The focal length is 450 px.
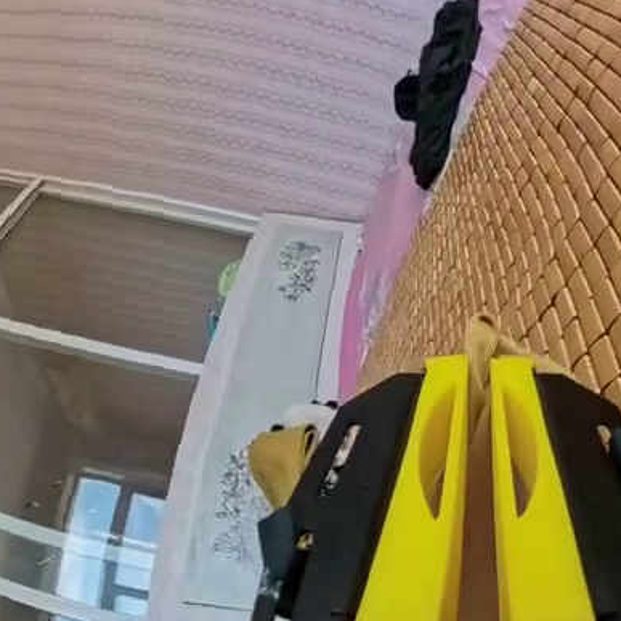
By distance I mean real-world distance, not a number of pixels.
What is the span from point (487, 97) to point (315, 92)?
1.299 m

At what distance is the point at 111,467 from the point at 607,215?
66.37 inches

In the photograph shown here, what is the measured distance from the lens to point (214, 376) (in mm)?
1641

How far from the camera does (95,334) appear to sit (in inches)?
72.93

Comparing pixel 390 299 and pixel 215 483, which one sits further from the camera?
pixel 215 483

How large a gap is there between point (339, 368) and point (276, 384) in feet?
0.766

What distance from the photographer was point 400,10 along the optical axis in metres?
1.551

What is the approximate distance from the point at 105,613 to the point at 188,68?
6.560ft

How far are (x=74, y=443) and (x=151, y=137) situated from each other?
1.370 metres

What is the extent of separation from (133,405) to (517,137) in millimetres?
1596

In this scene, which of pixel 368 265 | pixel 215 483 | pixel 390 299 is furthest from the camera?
pixel 368 265

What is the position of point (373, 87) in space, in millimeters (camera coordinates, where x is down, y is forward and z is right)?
(-933, 1792, 208)

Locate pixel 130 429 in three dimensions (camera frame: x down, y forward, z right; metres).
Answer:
(0.410, 1.640, -0.684)

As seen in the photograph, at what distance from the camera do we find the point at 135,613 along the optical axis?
1.169 metres

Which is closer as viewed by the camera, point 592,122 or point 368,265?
point 592,122

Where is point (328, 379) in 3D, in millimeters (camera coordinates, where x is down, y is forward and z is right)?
(244, 1626, 58)

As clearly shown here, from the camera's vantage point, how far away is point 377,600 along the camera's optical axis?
59mm

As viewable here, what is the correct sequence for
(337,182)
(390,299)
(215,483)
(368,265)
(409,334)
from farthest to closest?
(337,182), (368,265), (215,483), (390,299), (409,334)

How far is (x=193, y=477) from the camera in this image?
1387 millimetres

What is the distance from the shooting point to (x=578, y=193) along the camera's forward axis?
0.353m

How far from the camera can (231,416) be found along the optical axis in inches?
60.14

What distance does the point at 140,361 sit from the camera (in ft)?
5.574

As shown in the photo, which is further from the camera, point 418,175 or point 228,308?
point 228,308
